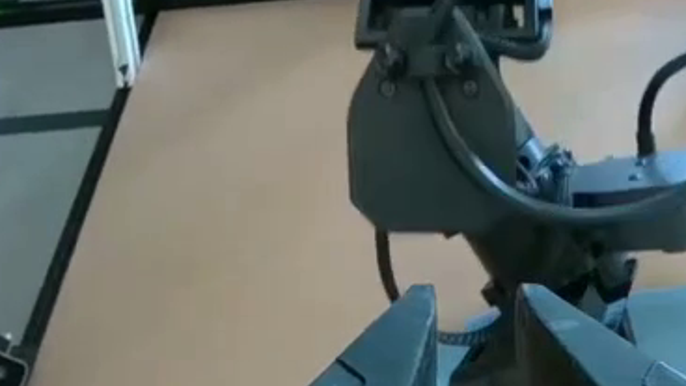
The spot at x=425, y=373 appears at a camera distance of 7.7 cm.
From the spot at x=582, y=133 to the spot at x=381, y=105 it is 37.9 cm.
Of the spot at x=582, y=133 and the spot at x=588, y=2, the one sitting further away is the spot at x=588, y=2.
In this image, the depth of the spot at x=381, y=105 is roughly 19.5 cm.
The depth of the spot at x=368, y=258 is 48.8 cm.
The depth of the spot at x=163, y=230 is 55.2 cm.
